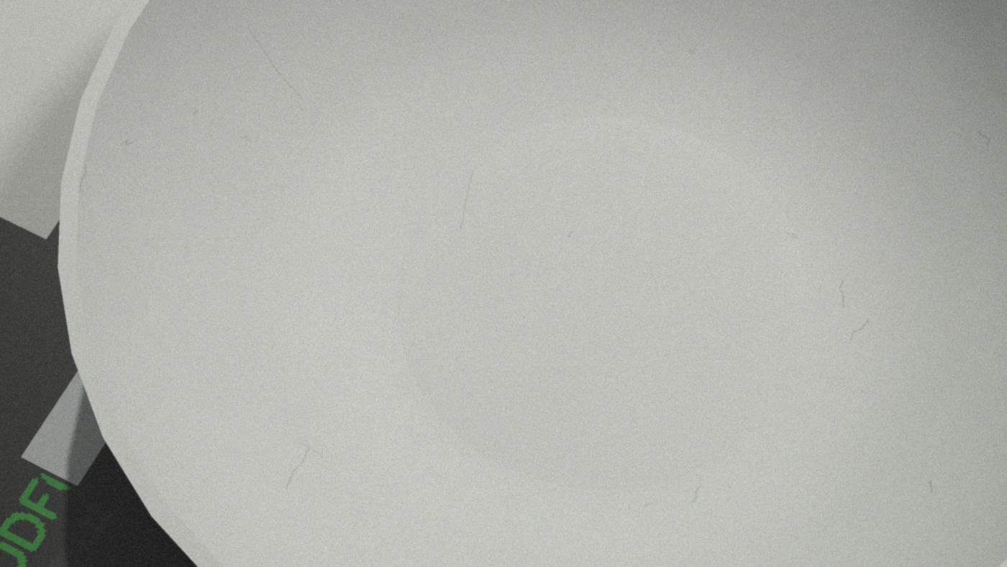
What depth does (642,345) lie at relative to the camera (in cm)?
41.1

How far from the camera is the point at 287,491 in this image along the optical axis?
38.7cm

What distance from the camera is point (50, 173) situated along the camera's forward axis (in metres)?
0.434

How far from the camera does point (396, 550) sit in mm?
386

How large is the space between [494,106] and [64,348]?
0.303 ft

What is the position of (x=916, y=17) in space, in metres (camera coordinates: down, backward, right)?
(-0.049, -0.418, 0.076)

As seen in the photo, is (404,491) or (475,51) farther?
(475,51)

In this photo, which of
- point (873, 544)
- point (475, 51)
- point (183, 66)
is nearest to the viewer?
point (873, 544)

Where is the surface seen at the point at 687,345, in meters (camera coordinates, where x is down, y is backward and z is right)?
(0.011, -0.411, 0.033)

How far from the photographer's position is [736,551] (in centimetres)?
39.0

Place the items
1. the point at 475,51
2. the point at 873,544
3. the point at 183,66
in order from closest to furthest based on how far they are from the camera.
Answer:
1. the point at 873,544
2. the point at 183,66
3. the point at 475,51

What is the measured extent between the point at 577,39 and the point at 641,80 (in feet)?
0.048

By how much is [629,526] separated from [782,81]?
9.3cm

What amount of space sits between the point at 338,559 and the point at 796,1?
138 millimetres

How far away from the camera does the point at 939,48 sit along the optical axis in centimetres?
41.6

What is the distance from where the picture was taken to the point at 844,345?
1.343 feet

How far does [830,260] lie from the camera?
1.368 feet

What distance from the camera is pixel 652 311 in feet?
1.358

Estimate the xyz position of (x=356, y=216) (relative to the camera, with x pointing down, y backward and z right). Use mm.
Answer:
(-12, -423, -27)

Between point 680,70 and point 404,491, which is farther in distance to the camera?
point 680,70

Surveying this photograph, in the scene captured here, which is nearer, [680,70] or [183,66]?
[183,66]

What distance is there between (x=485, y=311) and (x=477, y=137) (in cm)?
3.6

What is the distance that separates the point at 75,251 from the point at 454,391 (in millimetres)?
74
